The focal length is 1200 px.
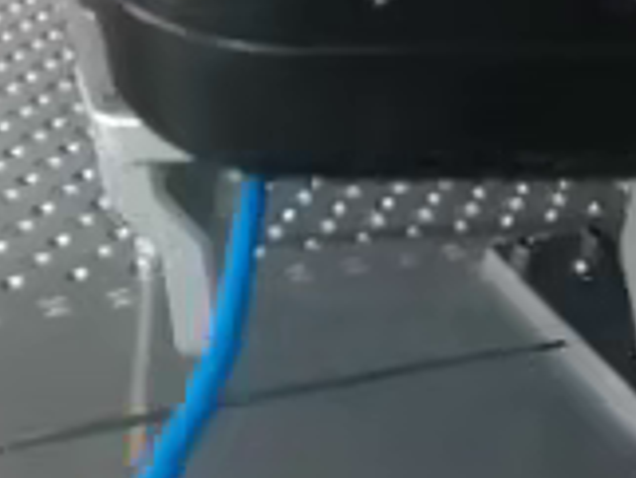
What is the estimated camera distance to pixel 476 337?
37.1 cm

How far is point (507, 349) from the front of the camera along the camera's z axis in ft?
1.21

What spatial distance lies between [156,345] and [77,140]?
127mm

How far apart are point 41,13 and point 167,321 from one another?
0.787 feet

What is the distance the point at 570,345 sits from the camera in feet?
1.23

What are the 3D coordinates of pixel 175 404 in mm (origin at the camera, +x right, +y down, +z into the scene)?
(-38, 45, 324)

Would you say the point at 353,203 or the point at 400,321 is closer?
the point at 400,321

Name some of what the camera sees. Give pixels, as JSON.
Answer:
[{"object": "cable", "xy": [167, 464]}]

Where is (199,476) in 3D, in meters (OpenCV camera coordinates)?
(-0.030, 0.060, 0.301)

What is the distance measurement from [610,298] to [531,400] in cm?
6.4

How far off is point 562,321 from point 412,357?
54 mm

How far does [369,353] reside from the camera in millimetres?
357

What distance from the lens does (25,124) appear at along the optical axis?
1.481 feet

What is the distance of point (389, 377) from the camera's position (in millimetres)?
348

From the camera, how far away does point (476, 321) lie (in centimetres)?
37.9

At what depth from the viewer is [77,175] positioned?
0.42 m
